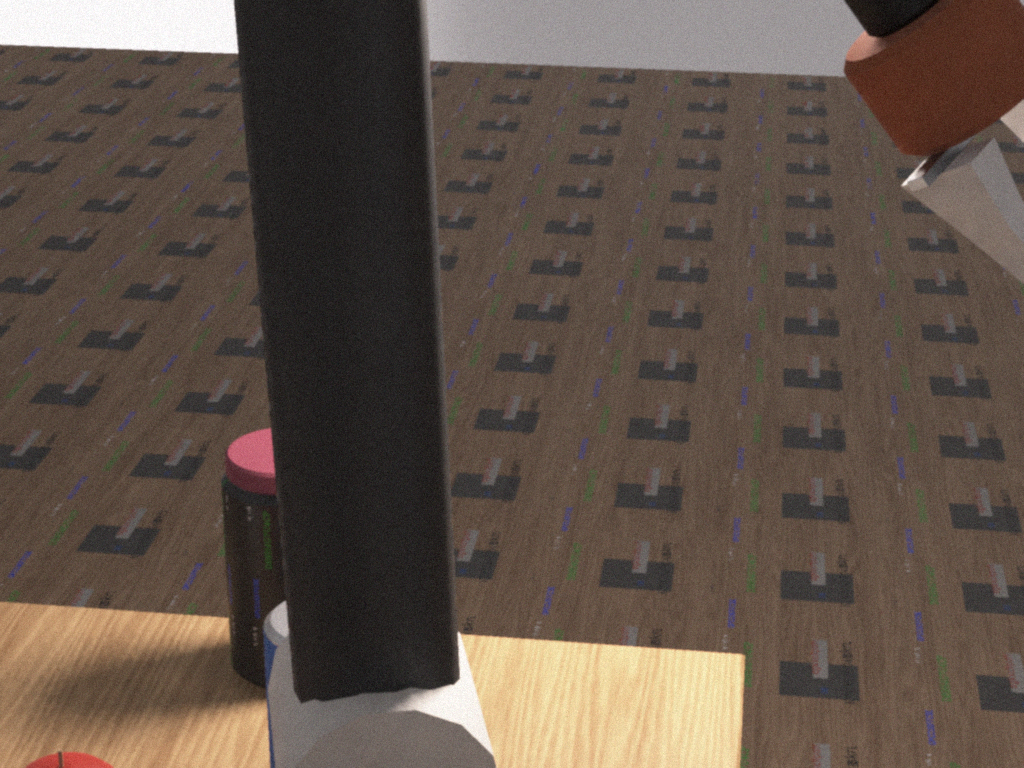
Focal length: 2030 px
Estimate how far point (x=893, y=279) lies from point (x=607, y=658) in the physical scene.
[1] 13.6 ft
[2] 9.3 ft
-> 2
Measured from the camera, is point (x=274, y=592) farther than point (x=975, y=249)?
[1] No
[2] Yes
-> 1
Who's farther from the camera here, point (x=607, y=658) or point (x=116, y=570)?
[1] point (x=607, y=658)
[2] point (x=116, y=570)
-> 2
